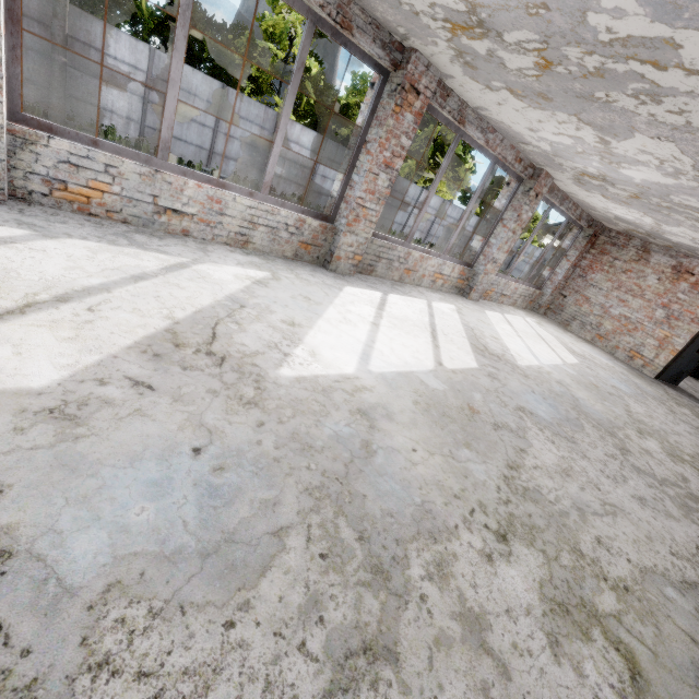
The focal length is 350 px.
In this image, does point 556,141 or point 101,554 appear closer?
point 101,554

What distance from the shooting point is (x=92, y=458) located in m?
1.61

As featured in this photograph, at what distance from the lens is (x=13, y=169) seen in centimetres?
338

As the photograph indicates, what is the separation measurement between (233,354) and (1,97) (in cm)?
297

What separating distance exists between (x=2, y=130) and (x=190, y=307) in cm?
224

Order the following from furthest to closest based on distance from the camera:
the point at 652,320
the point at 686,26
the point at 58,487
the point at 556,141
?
the point at 652,320
the point at 556,141
the point at 686,26
the point at 58,487

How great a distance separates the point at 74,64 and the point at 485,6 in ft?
55.3

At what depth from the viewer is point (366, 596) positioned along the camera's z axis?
157cm

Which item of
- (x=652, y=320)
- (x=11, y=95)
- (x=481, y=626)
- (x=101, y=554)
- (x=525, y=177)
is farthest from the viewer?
(x=652, y=320)

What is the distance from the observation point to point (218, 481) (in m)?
1.77

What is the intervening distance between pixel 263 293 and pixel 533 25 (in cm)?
353

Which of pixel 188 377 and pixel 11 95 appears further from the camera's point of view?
pixel 11 95

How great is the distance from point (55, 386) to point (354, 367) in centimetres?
222

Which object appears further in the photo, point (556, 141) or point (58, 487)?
point (556, 141)

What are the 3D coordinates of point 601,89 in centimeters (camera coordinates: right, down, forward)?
(255, -263, 354)

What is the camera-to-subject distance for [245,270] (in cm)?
442

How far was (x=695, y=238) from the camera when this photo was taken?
7.50m

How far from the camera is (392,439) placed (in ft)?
8.68

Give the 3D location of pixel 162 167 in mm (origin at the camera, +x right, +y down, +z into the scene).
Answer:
(-2200, -2136, 4105)

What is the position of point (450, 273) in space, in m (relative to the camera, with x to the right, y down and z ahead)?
(2.38, -1.79, 8.24)

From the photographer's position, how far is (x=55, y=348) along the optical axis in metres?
2.08

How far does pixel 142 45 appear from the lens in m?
13.6

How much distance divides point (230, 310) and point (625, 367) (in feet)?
35.8
